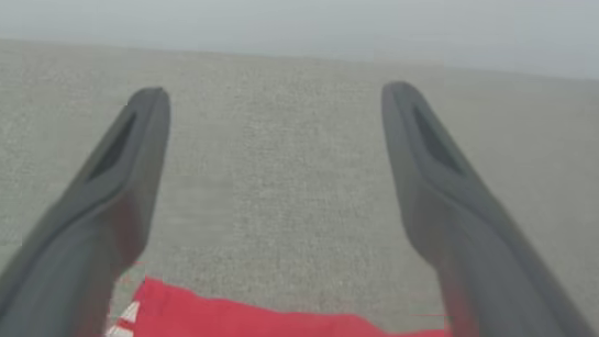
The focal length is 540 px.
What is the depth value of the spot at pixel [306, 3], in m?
0.620 meters
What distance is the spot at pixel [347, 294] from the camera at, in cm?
28.3 centimeters
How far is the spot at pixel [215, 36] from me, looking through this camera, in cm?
64.0 centimeters
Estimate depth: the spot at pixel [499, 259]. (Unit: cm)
6.9 centimeters
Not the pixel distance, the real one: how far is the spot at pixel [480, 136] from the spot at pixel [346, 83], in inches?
4.5 inches
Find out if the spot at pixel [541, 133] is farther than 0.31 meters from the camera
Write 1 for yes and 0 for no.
1
